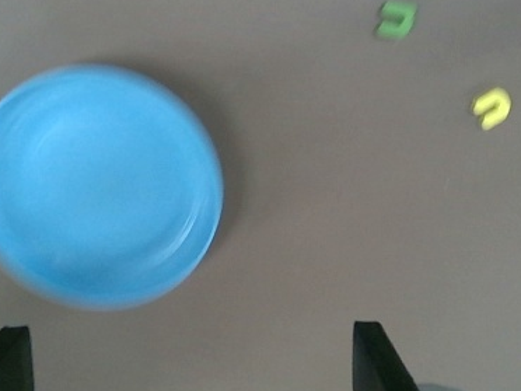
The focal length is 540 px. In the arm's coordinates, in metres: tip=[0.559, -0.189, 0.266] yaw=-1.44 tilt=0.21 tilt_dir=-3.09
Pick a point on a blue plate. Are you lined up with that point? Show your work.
Blue plate: at (94, 185)
Spot straight below the gripper: (222, 105)
Error right in the picture ≈ -0.106 m
Error up in the picture ≈ -0.064 m
Picture right, in the arm's axes = (cos(yaw), sin(yaw)) = (cos(-1.44), sin(-1.44)) = (0.130, -0.991)
Picture up, in the arm's axes = (-sin(yaw), cos(yaw)) = (0.991, 0.130)
Move = error right × picture right + error up × picture up = -0.106 × (0.130, -0.991) + (-0.064) × (0.991, 0.130) = (-0.077, 0.097) m
Target = tip + move = (0.559, -0.189) + (-0.077, 0.097) = (0.482, -0.092) m
Length of the move = √((-0.077)² + 0.097²) = 0.124 m
Lined up (within 0.02 m)? 0.124 ≥ 0.02, so no
